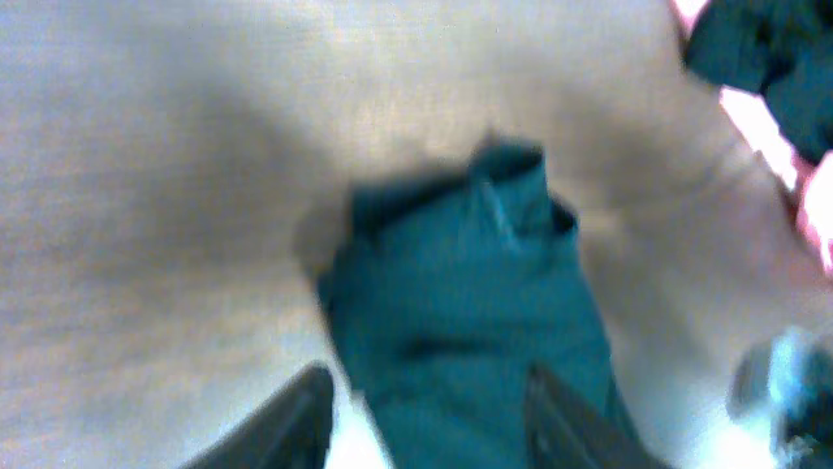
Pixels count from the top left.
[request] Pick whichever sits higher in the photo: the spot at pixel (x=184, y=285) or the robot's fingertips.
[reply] The spot at pixel (x=184, y=285)
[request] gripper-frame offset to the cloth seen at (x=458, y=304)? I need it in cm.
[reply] right: 2.0; down: 4.8; forward: 10.0
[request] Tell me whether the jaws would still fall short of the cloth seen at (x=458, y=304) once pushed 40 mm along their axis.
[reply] Yes
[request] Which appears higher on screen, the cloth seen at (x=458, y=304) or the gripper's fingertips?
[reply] The cloth seen at (x=458, y=304)
